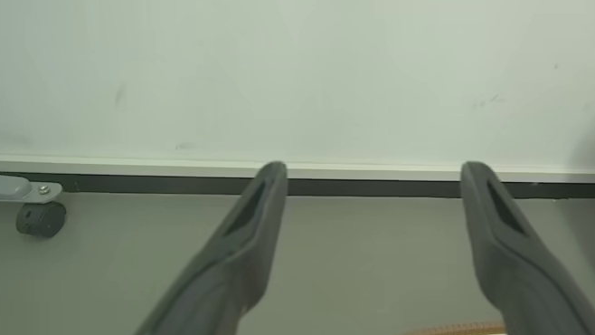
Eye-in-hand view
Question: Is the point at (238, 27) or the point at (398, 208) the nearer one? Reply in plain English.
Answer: Of the point at (238, 27) and the point at (398, 208), the shallower in depth is the point at (238, 27).

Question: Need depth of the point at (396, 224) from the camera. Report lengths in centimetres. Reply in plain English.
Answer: The point at (396, 224) appears at a camera distance of 75.3 cm.

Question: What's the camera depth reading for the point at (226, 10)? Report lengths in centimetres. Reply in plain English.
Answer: The camera sees the point at (226, 10) at a depth of 61.8 cm.

